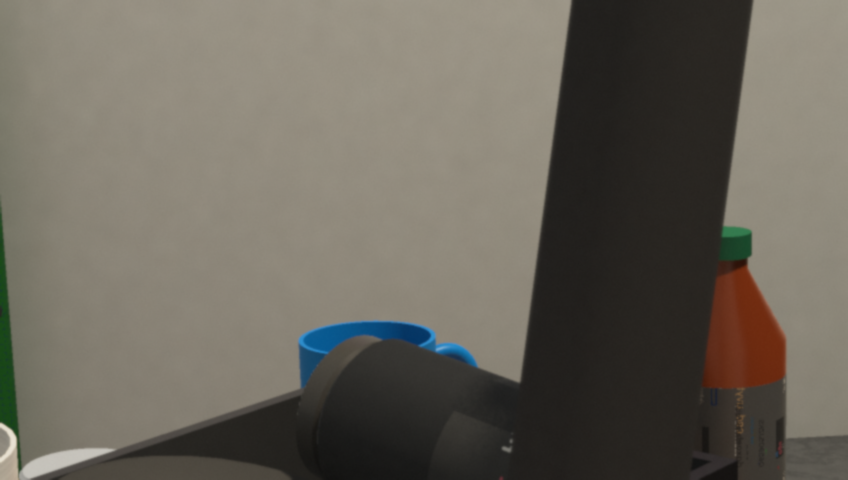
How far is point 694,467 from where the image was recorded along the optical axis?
92.3cm

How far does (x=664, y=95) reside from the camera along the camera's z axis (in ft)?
1.73

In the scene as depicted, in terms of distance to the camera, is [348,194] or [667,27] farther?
[348,194]

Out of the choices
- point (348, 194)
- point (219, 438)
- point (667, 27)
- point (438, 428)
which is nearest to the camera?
point (667, 27)

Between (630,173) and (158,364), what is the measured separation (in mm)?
3698

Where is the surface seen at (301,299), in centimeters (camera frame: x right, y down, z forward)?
(-26.3, 12.8, 415.5)

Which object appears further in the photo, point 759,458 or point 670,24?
point 759,458

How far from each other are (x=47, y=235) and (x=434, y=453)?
10.854 feet

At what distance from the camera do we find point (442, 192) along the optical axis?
4130mm

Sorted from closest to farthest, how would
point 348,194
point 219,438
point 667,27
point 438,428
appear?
point 667,27 → point 438,428 → point 219,438 → point 348,194

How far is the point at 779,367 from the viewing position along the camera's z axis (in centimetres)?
105.5

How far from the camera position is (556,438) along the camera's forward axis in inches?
20.93

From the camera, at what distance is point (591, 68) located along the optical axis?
536mm

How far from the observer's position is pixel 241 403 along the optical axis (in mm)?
4192

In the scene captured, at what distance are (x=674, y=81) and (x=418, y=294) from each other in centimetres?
364.7

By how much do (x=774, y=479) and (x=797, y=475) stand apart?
306.2cm

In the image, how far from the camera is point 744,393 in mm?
1044

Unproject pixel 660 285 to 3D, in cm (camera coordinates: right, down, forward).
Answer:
(6.5, 1.2, 52.9)

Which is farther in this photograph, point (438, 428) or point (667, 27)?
point (438, 428)

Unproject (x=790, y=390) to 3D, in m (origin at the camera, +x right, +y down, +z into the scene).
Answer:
(0.810, 0.332, 4.274)

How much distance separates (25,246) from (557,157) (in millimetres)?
3653

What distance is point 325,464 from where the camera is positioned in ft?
3.04
